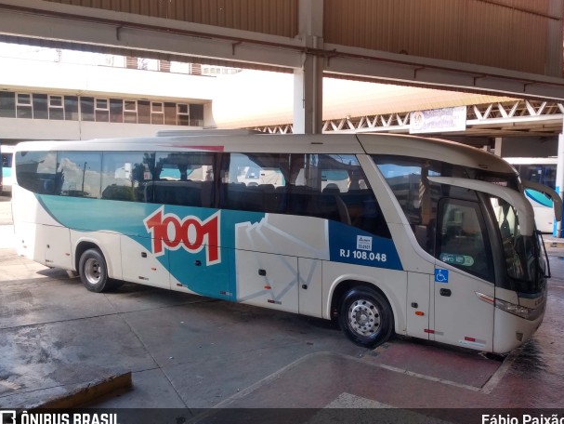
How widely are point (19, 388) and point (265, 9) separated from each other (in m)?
8.27

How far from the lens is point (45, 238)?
1118cm

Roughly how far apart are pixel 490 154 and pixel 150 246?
5.95 meters

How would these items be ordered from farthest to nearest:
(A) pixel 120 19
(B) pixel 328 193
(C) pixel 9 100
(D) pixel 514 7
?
(C) pixel 9 100 → (D) pixel 514 7 → (A) pixel 120 19 → (B) pixel 328 193

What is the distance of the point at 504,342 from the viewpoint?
6.19 m

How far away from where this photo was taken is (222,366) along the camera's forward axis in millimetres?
6705

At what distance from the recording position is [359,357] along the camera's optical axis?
6.81 meters

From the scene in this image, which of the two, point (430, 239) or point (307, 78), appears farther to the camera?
point (307, 78)

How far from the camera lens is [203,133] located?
30.5ft

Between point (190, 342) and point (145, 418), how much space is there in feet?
7.63

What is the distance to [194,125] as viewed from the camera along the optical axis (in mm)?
41972

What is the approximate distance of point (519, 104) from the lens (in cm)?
1801

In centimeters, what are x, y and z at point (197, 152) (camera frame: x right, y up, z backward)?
(-144, 102, -897)

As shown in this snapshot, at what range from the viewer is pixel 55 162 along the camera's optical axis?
10937 mm

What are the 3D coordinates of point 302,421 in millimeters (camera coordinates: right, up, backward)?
(195, -1997, -5015)

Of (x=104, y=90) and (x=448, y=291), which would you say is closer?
(x=448, y=291)

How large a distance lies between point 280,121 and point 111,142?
15856 mm

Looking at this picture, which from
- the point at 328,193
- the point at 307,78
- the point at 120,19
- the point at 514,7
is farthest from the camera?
the point at 514,7

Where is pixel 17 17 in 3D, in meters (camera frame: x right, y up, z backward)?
(-4.22, 3.10, -8.38)

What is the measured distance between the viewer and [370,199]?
7134mm

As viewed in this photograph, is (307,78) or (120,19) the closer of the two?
(120,19)

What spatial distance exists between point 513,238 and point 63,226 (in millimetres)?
8572

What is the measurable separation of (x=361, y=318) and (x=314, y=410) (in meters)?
2.29
